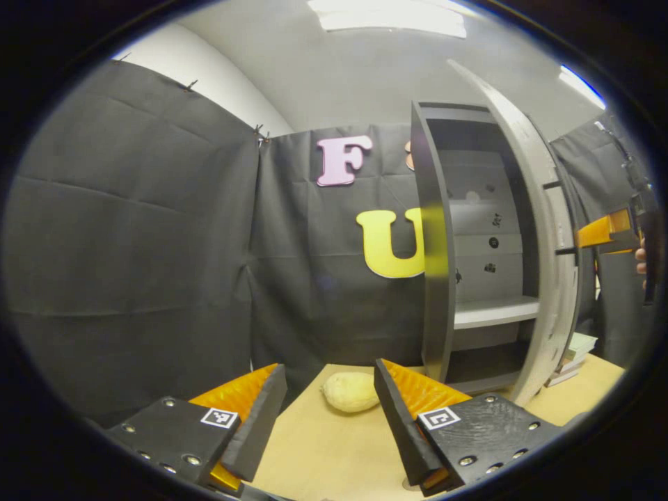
Q: Which is closer: the grey cabinet near (x=436, y=243), pixel (x=225, y=160)?
A: the grey cabinet near (x=436, y=243)
Q: Is the white shelf near (x=492, y=311) out past 100 cm from the camera?
A: no
Q: Does the camera see pixel (x=339, y=293) at a greater distance than pixel (x=188, y=394)?
A: yes
Q: what depth is pixel (x=323, y=312) at
Give it in centimetres. Round it.
A: 95 cm
Q: I want to know how far pixel (x=250, y=397) is from the camera. Give it in centimetres. Round it.
A: 9 cm
Q: In this image, which is closer: pixel (x=225, y=184) or pixel (x=307, y=160)?
A: pixel (x=225, y=184)
